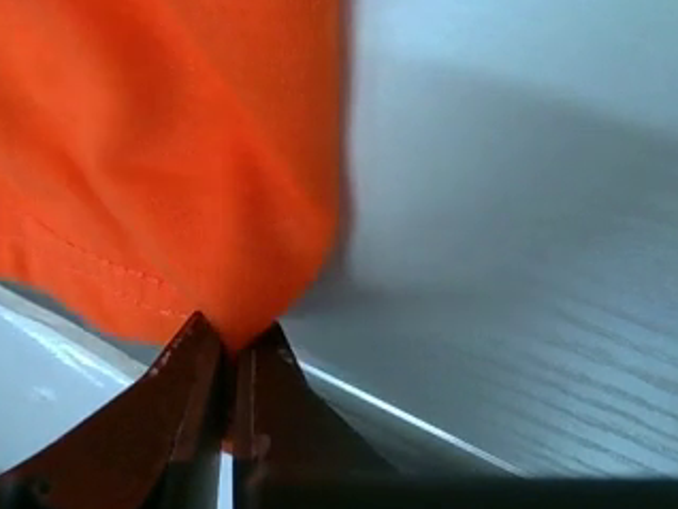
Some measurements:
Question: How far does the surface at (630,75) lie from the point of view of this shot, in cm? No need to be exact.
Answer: 9cm

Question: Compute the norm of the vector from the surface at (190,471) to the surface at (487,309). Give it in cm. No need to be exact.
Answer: 5cm

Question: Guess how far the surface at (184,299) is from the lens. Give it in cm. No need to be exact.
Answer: 15cm

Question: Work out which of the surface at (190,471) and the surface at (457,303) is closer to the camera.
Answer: the surface at (190,471)

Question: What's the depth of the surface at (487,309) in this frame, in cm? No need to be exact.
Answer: 12cm

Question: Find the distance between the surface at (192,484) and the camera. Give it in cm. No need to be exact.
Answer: 10cm

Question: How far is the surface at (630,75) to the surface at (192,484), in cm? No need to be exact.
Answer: 7cm

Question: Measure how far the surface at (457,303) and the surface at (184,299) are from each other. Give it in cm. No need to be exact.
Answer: 5cm

